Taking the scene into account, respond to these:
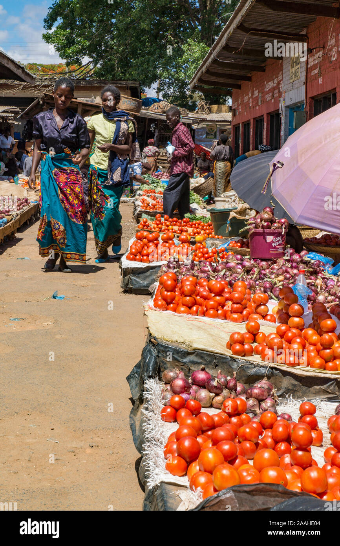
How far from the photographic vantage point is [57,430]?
10.2ft

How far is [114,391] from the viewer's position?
3.71 meters

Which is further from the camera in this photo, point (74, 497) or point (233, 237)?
point (233, 237)

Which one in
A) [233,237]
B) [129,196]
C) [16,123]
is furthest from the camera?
[16,123]

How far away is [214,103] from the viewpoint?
31922mm

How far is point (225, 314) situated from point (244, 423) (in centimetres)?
126

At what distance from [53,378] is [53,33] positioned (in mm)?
34336

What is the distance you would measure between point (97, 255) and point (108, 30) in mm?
24346

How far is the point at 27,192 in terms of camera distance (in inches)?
555

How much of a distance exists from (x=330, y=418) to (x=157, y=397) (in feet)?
3.21

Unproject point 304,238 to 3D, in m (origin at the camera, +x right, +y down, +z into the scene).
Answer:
(1.70, -0.44, 6.34)

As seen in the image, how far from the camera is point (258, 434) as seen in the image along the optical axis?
2557 mm

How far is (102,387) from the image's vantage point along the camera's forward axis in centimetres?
374

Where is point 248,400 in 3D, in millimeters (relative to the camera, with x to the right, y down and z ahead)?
(458, 745, 2939)

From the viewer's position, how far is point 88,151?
277 inches

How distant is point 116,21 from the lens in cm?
2688

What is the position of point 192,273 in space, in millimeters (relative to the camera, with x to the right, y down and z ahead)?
(207, 9, 4613)

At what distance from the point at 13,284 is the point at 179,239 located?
2.30 m

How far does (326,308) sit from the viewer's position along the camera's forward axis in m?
3.76

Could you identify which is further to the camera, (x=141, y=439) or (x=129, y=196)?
(x=129, y=196)

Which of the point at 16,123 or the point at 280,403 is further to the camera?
the point at 16,123

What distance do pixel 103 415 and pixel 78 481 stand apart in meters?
0.74

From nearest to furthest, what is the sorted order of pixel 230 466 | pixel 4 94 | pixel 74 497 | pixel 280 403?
1. pixel 230 466
2. pixel 74 497
3. pixel 280 403
4. pixel 4 94
